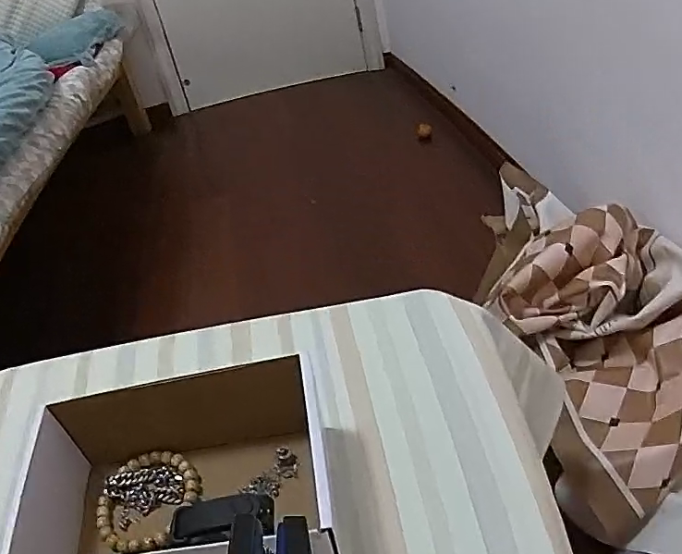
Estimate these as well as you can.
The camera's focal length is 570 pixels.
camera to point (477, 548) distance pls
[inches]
Looks like 11.4 in.

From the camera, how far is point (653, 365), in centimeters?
The depth is 66.2 cm.

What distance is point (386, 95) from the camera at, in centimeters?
213.5 cm from the camera.

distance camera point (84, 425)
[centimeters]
About 34.3 cm.

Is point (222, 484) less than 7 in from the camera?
no

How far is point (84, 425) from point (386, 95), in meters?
About 1.995 m.

